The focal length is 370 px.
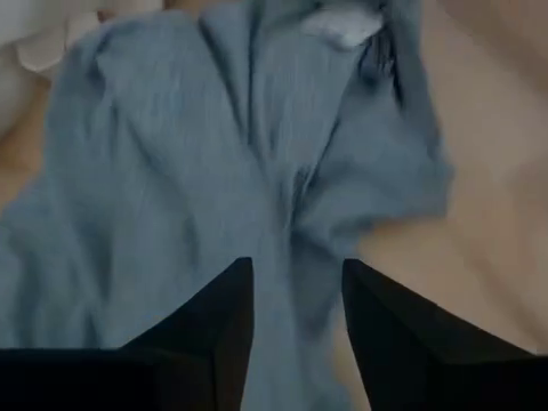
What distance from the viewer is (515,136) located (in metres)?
0.256

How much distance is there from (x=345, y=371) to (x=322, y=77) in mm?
182

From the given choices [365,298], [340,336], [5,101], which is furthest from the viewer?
[5,101]

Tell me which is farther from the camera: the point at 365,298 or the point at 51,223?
the point at 51,223

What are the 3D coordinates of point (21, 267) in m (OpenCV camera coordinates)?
(-0.174, 0.043, 0.248)

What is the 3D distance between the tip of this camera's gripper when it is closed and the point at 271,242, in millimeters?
114

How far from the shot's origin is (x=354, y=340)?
0.094 metres

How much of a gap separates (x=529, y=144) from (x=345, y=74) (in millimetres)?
135

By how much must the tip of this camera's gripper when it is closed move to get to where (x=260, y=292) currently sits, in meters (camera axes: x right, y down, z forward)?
(-0.015, 0.033, 0.110)

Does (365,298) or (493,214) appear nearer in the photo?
(365,298)

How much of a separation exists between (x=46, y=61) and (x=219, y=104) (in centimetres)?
15.5

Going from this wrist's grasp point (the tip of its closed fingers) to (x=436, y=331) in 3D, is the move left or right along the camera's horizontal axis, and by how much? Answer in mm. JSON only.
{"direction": "right", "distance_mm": 20}

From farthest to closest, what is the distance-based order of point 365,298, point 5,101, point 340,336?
point 5,101 > point 340,336 > point 365,298

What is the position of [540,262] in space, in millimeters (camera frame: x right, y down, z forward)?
(163, 35, 228)

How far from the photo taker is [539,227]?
9.25 inches

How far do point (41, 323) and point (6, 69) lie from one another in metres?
0.203

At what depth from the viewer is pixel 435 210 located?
0.799 ft

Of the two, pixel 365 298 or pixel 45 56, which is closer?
pixel 365 298

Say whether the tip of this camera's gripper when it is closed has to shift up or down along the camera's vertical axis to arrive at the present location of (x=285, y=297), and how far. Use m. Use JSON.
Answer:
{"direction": "down", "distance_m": 0.034}

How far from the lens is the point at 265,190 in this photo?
23.2 centimetres

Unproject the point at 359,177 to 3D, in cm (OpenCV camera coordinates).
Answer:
(5.5, -1.8, 24.2)

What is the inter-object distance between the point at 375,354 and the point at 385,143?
0.194 meters

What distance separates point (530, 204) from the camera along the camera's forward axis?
240 millimetres

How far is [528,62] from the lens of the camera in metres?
0.275

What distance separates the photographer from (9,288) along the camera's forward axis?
0.234 meters

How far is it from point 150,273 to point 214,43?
0.546 ft

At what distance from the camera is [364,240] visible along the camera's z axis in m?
0.241
